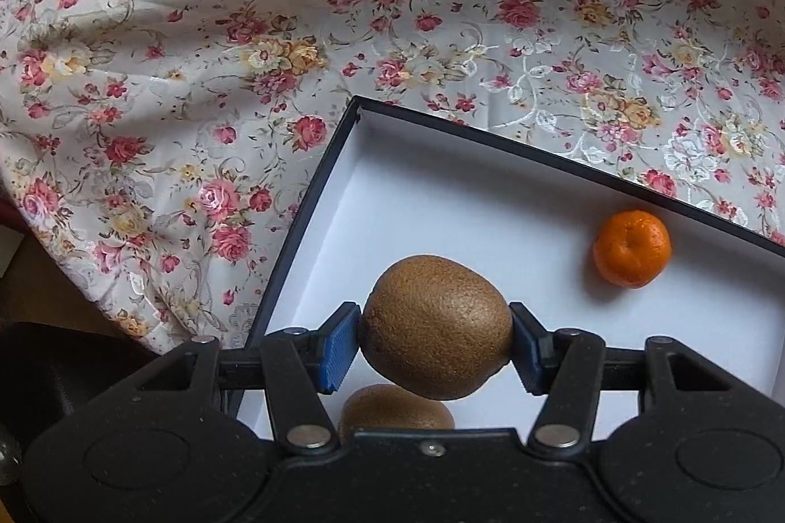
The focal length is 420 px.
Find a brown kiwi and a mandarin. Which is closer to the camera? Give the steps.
Brown kiwi: at (435, 330), depth ~ 12.0 cm
Mandarin: at (633, 249), depth ~ 19.9 cm
Depths: 12.0 < 19.9
Closer: brown kiwi
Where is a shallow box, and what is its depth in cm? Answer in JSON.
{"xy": [403, 183], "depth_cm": 25.0}
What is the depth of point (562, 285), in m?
0.227
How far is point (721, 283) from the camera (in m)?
0.218
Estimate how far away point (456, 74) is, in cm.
27.9
